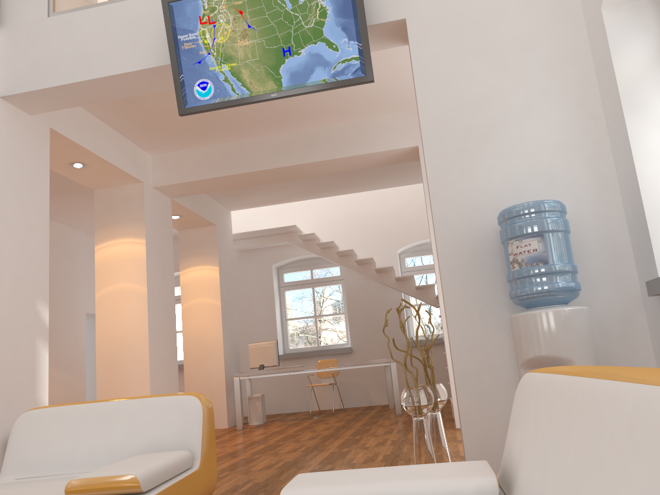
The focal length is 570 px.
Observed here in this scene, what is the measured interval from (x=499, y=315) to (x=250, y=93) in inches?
87.0

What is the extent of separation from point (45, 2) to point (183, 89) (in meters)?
1.55

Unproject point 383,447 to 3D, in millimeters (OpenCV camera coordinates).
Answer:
(458, 1704, 4866)

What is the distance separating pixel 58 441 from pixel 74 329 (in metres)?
7.33

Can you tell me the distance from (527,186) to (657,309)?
39.7 inches

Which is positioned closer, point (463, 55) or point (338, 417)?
point (463, 55)

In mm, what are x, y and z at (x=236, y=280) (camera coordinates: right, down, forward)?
(-1720, 613, 10554)

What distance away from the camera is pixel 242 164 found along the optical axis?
21.8 feet

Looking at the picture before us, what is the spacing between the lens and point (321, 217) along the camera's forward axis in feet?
34.4

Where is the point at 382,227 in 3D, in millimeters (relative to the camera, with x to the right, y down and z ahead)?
(940, -352, 10232)

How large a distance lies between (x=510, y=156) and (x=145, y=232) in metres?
4.34

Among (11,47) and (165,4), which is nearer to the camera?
(165,4)

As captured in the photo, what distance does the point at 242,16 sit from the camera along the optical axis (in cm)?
391

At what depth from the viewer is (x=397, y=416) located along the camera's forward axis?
742 centimetres

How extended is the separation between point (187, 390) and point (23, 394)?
13.8ft

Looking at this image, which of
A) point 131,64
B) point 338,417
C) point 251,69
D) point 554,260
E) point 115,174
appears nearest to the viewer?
point 554,260

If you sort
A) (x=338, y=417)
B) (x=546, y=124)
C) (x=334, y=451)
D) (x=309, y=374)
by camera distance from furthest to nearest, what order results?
(x=309, y=374) → (x=338, y=417) → (x=334, y=451) → (x=546, y=124)

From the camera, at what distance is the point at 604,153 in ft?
11.5

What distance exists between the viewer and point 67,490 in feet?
6.32

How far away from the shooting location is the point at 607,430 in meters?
0.81

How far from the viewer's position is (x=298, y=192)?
8843 mm

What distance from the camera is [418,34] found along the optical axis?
3.87 m

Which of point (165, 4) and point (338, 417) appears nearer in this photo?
point (165, 4)
